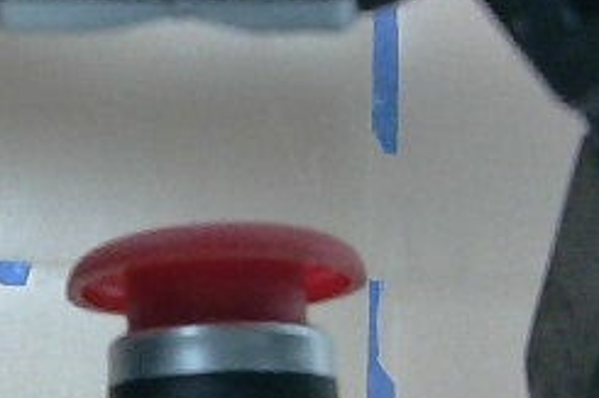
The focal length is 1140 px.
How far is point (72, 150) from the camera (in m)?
0.459
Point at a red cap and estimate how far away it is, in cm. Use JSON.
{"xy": [204, 274], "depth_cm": 13.8}
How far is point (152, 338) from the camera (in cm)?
13.7
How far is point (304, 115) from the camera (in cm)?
45.1
